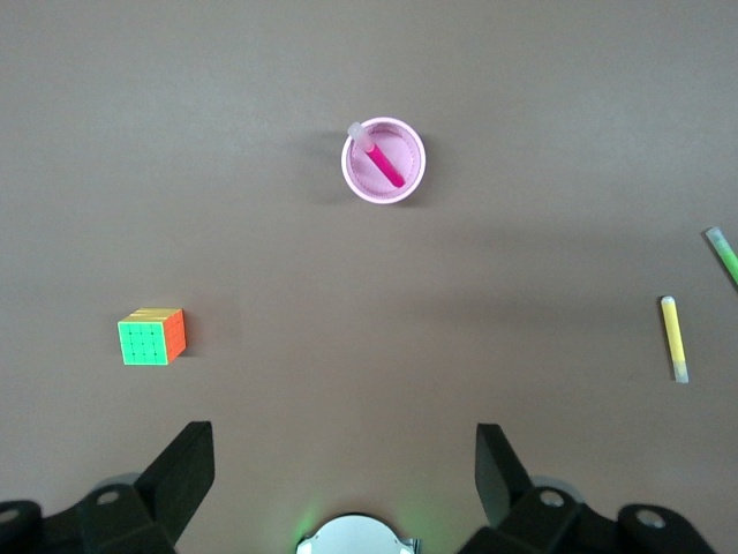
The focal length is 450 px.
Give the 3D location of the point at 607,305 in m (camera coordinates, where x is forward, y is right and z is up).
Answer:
(0.606, 0.320, -0.032)

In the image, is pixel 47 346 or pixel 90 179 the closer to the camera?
pixel 90 179

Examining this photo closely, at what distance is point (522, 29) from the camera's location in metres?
0.525

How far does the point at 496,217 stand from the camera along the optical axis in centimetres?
58.1

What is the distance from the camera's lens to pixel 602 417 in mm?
646

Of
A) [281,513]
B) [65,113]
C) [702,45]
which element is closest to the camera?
[702,45]

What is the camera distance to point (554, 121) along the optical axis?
550 millimetres

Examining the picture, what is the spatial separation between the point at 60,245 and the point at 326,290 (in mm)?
369

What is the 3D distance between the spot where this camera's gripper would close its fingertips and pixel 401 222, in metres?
0.447

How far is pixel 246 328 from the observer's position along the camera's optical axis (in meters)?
0.628

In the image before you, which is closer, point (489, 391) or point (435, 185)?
point (435, 185)

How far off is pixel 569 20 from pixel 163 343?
0.635 meters

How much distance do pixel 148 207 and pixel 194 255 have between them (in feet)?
0.282

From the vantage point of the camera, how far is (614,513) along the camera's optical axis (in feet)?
2.243

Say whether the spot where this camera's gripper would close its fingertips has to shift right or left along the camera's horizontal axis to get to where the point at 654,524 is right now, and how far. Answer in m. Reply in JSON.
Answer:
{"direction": "right", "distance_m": 0.069}

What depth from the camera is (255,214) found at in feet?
1.930

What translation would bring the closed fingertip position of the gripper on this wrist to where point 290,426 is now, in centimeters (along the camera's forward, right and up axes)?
(50.0, -11.2, -15.3)

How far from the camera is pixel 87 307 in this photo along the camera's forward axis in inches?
24.64

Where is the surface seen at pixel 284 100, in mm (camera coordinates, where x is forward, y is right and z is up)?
(552, -109, 224)

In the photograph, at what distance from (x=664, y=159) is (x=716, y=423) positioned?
39.1cm

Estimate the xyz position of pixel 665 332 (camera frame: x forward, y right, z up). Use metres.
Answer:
(0.613, 0.406, -0.070)

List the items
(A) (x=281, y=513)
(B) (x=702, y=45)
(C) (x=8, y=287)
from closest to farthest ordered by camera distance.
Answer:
(B) (x=702, y=45) < (C) (x=8, y=287) < (A) (x=281, y=513)

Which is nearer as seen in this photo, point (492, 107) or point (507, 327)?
point (492, 107)

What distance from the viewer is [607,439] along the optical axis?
0.655m

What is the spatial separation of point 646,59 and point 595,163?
0.422 ft

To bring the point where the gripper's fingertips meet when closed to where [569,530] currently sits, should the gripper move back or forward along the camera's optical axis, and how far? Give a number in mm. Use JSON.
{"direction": "back", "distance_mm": 69}

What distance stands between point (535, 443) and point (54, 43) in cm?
83.3
